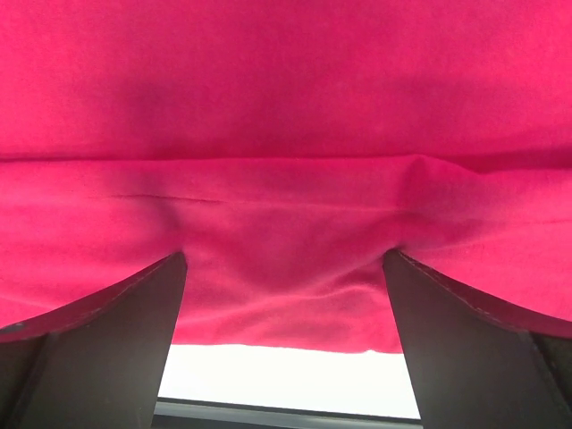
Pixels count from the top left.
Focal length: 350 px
Tell me the distance between point (32,46) and point (31,199). Give it in inches.
=> about 2.4 inches
Who's closer to the camera, point (464,235) or point (455,77)?
=> point (455,77)
i need the depth for point (180,195)
Give it in inches.
=> about 5.3 inches
How much distance separates the camera from point (31,199)? Give it in inches.
=> about 5.6 inches
What distance is point (155,283) from the camera at? Give it in inches.
=> about 4.6 inches
